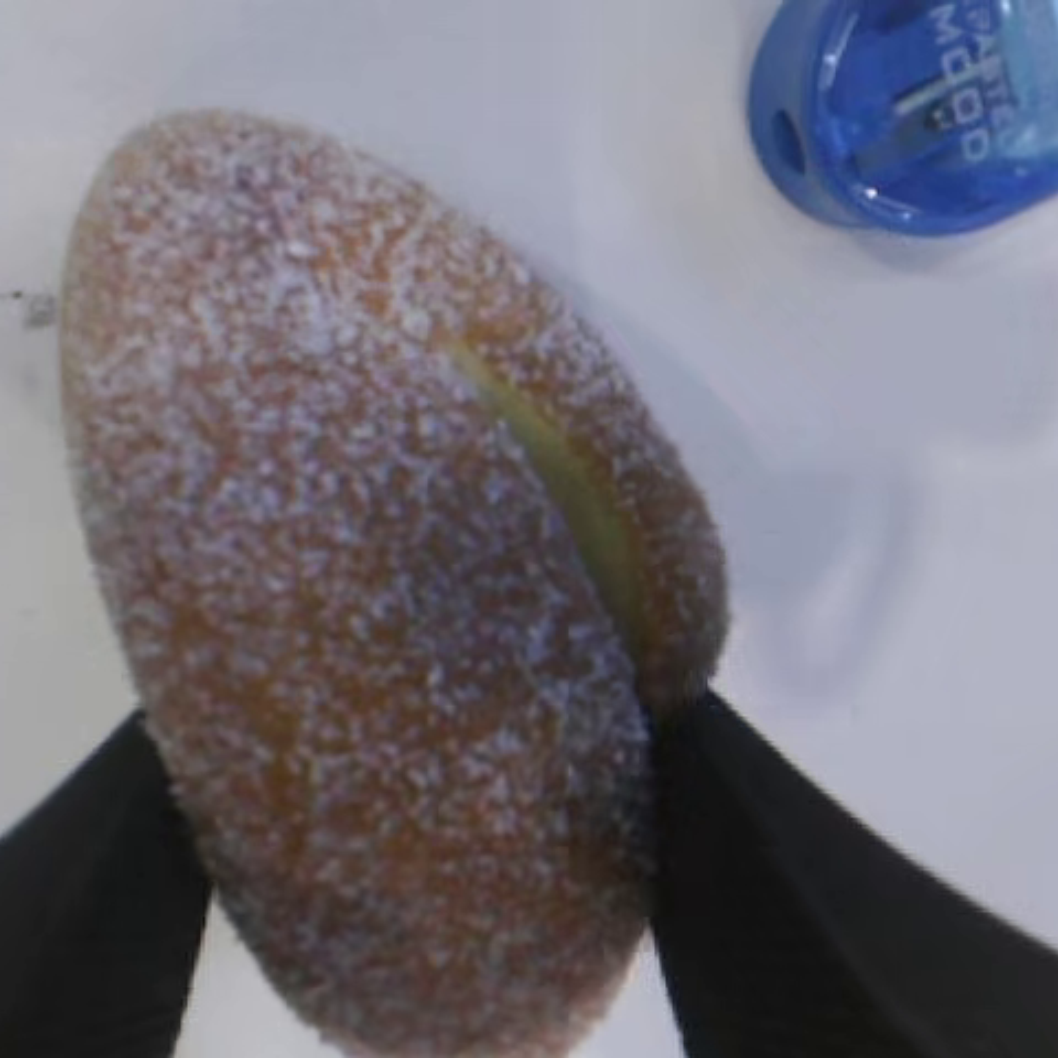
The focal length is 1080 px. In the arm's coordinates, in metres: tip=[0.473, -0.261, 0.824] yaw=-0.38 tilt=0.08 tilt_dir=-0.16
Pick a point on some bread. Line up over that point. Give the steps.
Bread: at (384, 596)
Going straight down, the gripper lands at: (421, 713)
Offset right in the image ~ -0.006 m
Offset up in the image ~ 0.029 m
Image right, in the arm's axes = (cos(yaw), sin(yaw)) = (cos(-0.38), sin(-0.38)) = (0.929, -0.371)
Image up, in the arm's axes = (-sin(yaw), cos(yaw)) = (0.371, 0.929)
Move = offset right * image right + offset up * image up = -0.006 * (0.929, -0.371) + 0.029 * (0.371, 0.929) = (0.005, 0.029) m
Target = tip + move = (0.473, -0.261) + (0.005, 0.029) = (0.478, -0.232) m
Length of the move = sqrt(0.005**2 + 0.029**2) = 0.029 m
Lined up before moving (within 0.02 m)? 0.029 >= 0.02, so no
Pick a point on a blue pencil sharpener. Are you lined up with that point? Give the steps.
Blue pencil sharpener: at (935, 109)
Going straight down, the gripper lands at: (421, 713)
Offset right in the image ~ 0.064 m
Offset up in the image ~ 0.062 m
Image right, in the arm's axes = (cos(yaw), sin(yaw)) = (cos(-0.38), sin(-0.38)) = (0.929, -0.371)
Image up, in the arm's axes = (-sin(yaw), cos(yaw)) = (0.371, 0.929)
Move = offset right * image right + offset up * image up = 0.064 * (0.929, -0.371) + 0.062 * (0.371, 0.929) = (0.082, 0.034) m
Target = tip + move = (0.473, -0.261) + (0.082, 0.034) = (0.555, -0.227) m
Length of the move = sqrt(0.082**2 + 0.034**2) = 0.089 m
Lined up (within 0.02 m)? 0.089 >= 0.02, so no
